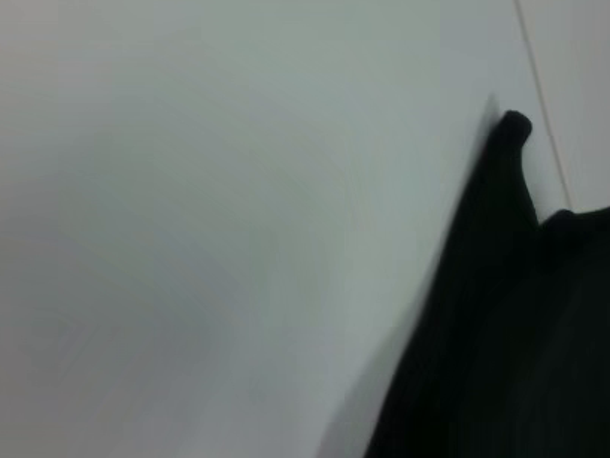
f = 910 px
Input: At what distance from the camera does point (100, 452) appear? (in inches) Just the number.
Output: 5.7
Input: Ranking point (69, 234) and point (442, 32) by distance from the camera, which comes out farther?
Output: point (442, 32)
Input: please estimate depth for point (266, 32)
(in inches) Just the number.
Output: 7.8
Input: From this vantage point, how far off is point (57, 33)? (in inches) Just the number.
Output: 5.5
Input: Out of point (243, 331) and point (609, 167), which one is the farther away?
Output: point (609, 167)
